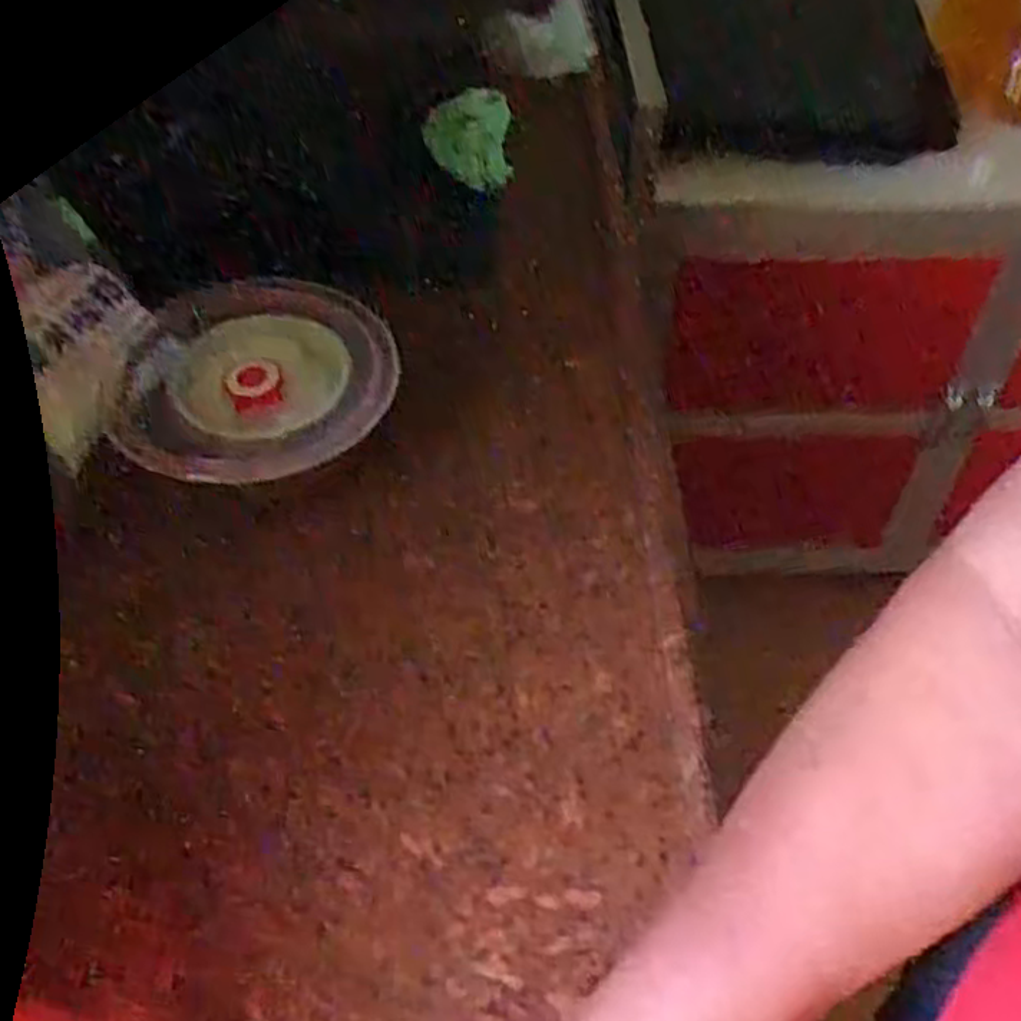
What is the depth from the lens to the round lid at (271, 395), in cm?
50.5
